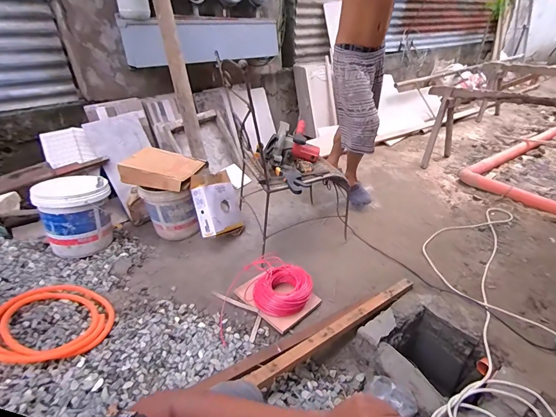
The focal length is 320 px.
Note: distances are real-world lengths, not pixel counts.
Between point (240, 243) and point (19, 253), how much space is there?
3.275 ft

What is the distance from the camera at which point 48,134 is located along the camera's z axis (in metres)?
1.810

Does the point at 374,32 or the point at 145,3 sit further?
the point at 145,3

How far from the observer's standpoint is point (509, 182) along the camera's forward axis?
2.192 m

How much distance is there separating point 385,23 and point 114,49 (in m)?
1.497

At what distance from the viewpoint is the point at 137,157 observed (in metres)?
1.679

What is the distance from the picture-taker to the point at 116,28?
1830 millimetres

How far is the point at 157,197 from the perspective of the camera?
1606 mm

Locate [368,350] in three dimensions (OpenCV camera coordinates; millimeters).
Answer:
(311, 484, 1085)

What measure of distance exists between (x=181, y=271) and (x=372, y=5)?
1529mm

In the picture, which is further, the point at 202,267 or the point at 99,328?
the point at 202,267

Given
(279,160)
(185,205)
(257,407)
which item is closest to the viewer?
(257,407)

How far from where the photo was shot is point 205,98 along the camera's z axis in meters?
2.292

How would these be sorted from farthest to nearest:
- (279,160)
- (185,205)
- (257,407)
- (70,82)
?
1. (70,82)
2. (185,205)
3. (279,160)
4. (257,407)

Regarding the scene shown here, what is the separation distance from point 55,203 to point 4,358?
25.13 inches

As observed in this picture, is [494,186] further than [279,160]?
Yes

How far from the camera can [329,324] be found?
1.129 meters

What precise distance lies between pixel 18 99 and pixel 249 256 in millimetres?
1507

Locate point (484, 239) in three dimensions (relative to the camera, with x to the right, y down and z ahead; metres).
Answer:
(1.085, 0.162, 1.632)

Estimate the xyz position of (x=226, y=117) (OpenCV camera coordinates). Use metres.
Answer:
(-0.368, -0.658, 2.336)

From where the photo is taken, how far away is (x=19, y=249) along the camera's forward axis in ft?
5.109

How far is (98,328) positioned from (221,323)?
0.450m

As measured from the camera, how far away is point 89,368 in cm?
108.3
